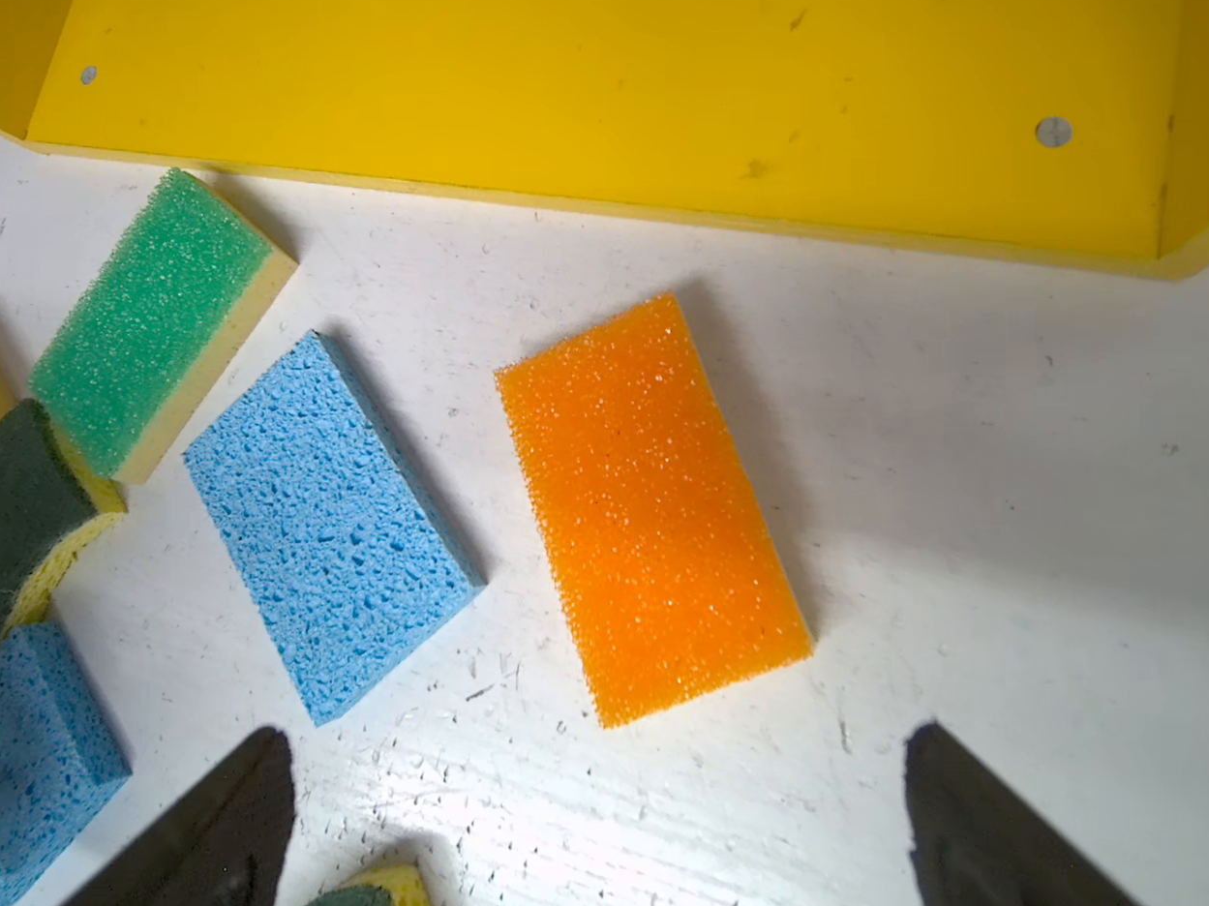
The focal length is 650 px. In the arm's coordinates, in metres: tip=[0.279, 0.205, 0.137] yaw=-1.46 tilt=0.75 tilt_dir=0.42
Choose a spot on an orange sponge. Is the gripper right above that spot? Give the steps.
Orange sponge: pixel (649, 508)
Spot straight below the gripper: (693, 652)
Error right in the picture ~ -0.012 m
Error up in the picture ~ 0.041 m
Picture right, in the arm's axes = (cos(yaw), sin(yaw)) = (cos(-1.46), sin(-1.46)) = (0.111, -0.994)
Picture up, in the arm's axes = (-sin(yaw), cos(yaw)) = (0.994, 0.111)
Move = error right * picture right + error up * picture up = -0.012 * (0.111, -0.994) + 0.041 * (0.994, 0.111) = (0.039, 0.016) m
Target = tip + move = (0.279, 0.205) + (0.039, 0.016) = (0.318, 0.221) m
Length of the move = sqrt(0.039**2 + 0.016**2) = 0.042 m
Lined up (within 0.02 m)? 0.042 >= 0.02, so no
